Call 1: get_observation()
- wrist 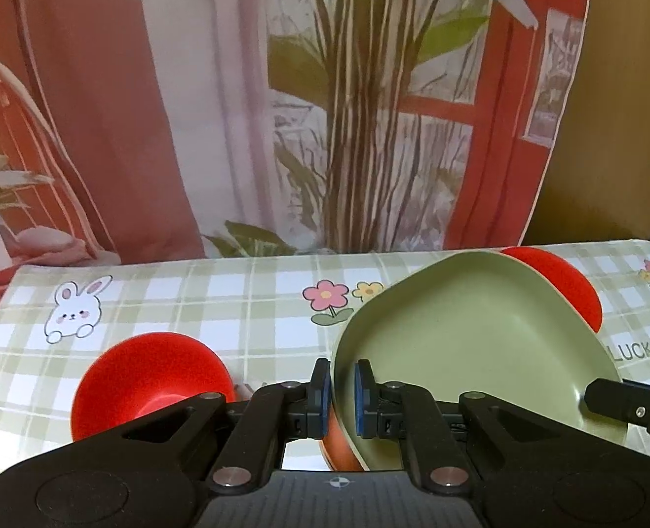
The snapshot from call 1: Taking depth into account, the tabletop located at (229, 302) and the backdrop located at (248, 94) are 17.7 cm apart.
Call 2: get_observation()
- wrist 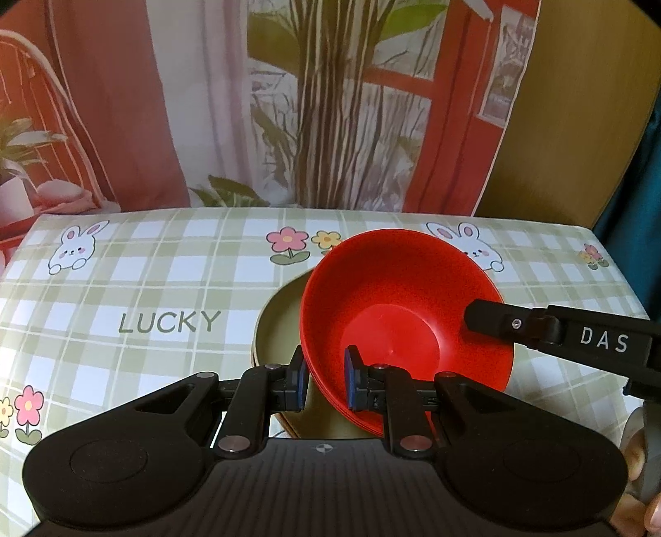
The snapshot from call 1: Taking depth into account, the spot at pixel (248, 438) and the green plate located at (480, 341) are 15.0 cm apart.
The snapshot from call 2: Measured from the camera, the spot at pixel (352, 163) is 33.7 cm away.
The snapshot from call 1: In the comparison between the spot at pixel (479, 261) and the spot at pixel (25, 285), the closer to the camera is the spot at pixel (479, 261).
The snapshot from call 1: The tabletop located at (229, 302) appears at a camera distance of 31.7 cm.
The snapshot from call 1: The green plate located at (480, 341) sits 18.3 cm from the camera.
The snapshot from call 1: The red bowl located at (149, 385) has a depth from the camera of 22.9 cm.
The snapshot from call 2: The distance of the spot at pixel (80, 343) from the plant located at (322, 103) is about 31.0 cm.
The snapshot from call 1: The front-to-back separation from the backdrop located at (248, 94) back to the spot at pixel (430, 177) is 7.8 cm.
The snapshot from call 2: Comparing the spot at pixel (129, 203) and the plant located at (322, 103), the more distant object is the spot at pixel (129, 203).
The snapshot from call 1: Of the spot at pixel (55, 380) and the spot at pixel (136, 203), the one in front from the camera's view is the spot at pixel (55, 380).
